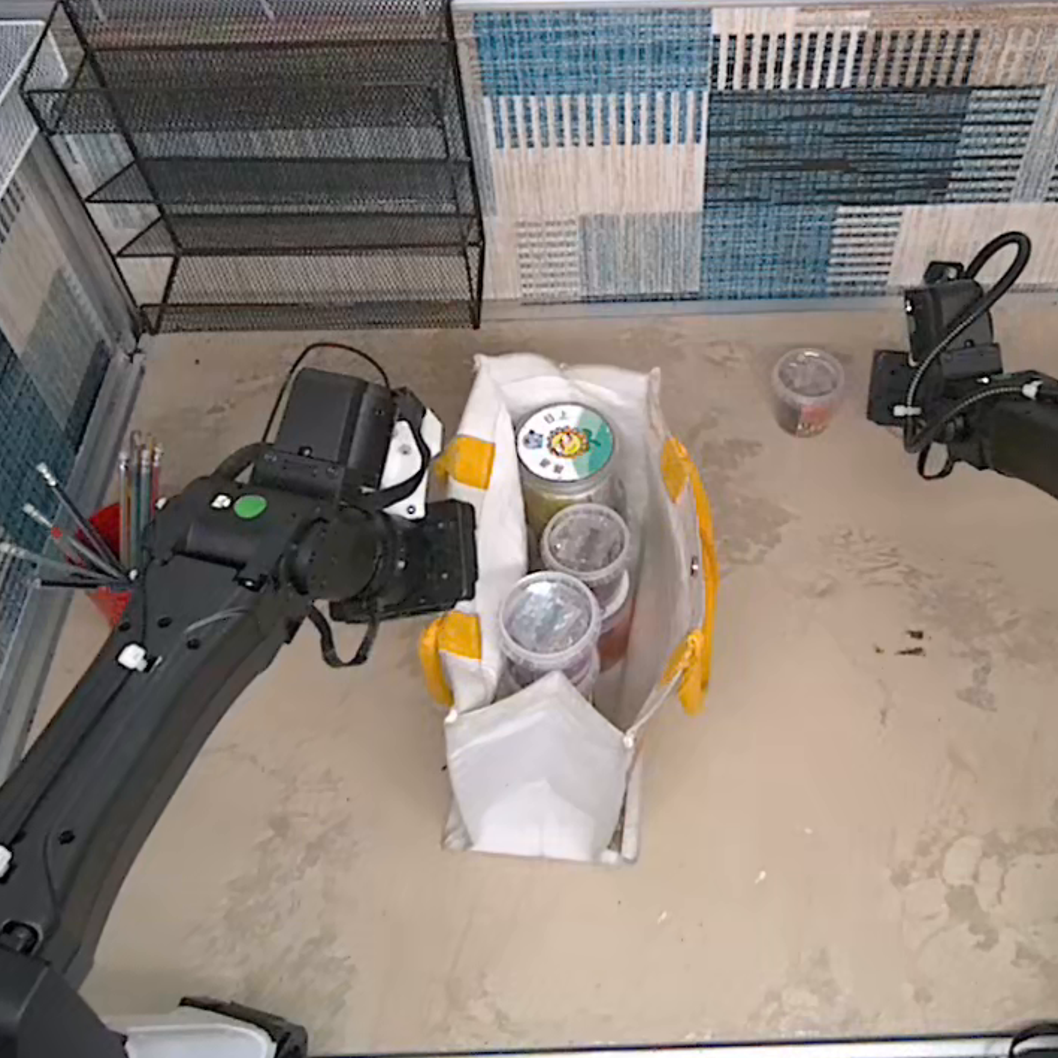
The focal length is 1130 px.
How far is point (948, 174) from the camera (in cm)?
115.6
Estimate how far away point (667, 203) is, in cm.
116.9
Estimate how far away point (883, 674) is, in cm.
96.2
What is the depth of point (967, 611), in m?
1.002
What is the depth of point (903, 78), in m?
1.069
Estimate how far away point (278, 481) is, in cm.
61.3
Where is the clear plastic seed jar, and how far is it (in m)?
(809, 381), 1.111 m
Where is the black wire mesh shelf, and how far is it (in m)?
(245, 160), 1.122 m
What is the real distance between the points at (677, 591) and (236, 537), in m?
0.593
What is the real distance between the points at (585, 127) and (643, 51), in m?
0.098
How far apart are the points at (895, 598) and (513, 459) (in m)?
0.376
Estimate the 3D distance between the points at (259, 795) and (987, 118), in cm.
89.9
